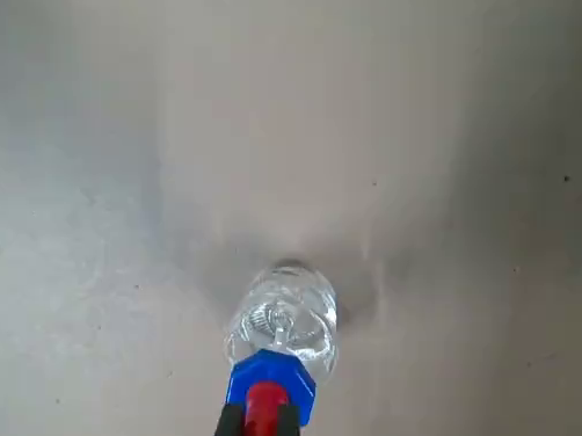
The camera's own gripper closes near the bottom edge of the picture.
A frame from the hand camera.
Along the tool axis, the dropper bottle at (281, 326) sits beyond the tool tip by 58 mm.
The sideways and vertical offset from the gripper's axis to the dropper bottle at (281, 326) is 5 mm to the right and 21 mm up.
